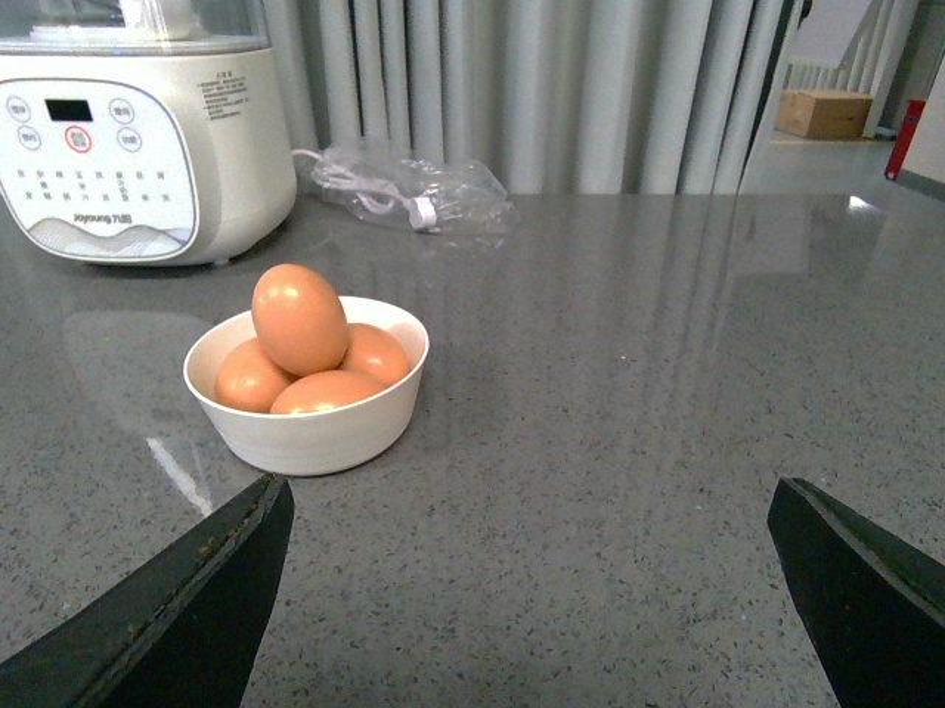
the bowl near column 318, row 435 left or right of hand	Left
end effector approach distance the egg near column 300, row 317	16.6 centimeters
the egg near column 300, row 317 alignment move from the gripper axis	Left 8.7 centimeters and down 4.7 centimeters
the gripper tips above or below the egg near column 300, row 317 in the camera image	Below
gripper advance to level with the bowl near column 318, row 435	12.6 centimeters
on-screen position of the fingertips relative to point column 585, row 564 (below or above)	Above
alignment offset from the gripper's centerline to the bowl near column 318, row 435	Left 7.5 centimeters and down 8.4 centimeters
